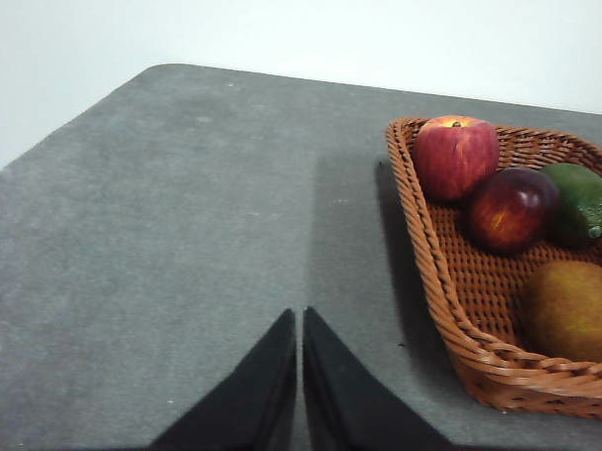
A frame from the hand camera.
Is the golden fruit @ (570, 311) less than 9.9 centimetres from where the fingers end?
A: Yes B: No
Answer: B
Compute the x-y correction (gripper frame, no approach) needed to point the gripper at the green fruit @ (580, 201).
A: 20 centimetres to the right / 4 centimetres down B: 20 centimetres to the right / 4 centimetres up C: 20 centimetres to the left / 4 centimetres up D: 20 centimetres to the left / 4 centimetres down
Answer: A
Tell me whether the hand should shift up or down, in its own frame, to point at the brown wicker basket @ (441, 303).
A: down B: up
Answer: A
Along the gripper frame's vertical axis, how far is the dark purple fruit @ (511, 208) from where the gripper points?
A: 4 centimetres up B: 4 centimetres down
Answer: B
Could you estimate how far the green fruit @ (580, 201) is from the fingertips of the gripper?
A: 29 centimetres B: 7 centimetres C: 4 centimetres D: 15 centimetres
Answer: A
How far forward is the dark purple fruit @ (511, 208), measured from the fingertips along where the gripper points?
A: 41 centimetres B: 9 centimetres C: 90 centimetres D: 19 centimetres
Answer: D
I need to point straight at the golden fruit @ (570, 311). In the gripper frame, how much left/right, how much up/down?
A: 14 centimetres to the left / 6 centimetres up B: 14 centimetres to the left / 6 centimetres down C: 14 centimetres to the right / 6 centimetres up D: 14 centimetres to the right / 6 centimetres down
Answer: D
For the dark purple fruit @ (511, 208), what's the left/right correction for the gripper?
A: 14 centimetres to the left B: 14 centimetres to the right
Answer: B
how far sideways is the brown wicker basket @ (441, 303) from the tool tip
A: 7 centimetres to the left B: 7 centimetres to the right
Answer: B
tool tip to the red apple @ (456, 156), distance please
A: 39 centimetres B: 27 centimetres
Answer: B
